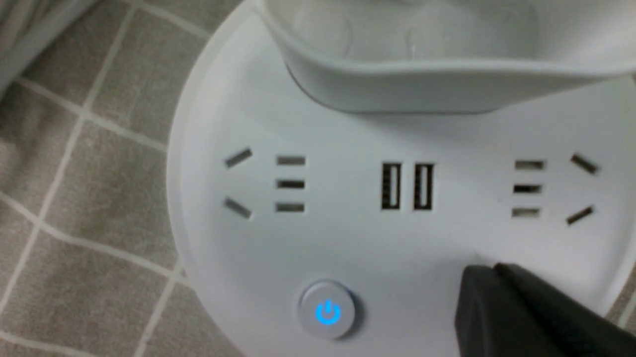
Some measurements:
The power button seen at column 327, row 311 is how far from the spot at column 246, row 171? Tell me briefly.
About 4.4 cm.
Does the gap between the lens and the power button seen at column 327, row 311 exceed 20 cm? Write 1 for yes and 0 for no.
0
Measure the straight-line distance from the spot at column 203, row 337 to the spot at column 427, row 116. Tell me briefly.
My estimate is 10.5 cm.
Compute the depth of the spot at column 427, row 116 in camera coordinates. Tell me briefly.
The spot at column 427, row 116 sits about 11.8 cm away.
